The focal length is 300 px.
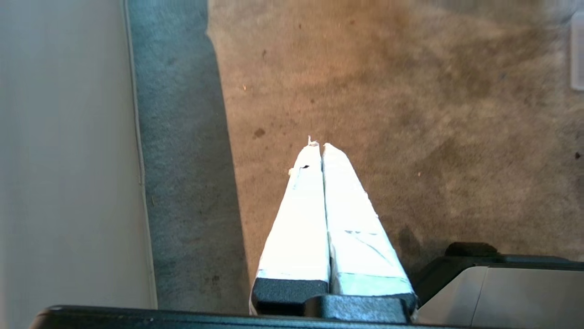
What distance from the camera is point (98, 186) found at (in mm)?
359

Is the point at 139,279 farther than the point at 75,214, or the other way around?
the point at 139,279

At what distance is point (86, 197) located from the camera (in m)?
0.334

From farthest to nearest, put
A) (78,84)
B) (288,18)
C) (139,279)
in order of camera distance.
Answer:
(288,18) > (139,279) > (78,84)

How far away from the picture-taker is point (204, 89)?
67.2 cm

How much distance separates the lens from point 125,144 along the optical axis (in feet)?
1.456

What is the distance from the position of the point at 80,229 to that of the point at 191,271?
35.2 cm

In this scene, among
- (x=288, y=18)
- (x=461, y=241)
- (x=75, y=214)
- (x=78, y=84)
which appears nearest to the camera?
(x=75, y=214)

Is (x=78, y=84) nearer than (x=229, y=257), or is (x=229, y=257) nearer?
(x=78, y=84)

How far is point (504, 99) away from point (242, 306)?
73.5cm

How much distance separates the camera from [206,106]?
0.668 m

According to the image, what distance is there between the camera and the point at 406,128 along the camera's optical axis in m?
0.655

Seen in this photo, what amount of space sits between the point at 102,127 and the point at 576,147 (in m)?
0.911

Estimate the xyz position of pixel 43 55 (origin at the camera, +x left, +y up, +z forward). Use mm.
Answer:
(259, 122, 303)

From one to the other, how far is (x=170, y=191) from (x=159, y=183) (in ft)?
0.098

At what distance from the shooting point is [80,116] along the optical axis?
1.133 feet

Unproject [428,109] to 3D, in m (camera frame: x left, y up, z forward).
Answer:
(-0.304, 0.139, 0.658)

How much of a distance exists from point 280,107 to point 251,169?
0.154m

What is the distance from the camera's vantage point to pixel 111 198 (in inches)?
15.04

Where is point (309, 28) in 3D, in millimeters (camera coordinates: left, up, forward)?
(-38, 334, 681)

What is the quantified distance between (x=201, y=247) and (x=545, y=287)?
0.584 m

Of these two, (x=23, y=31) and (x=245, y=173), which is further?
(x=245, y=173)

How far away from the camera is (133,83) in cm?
51.1
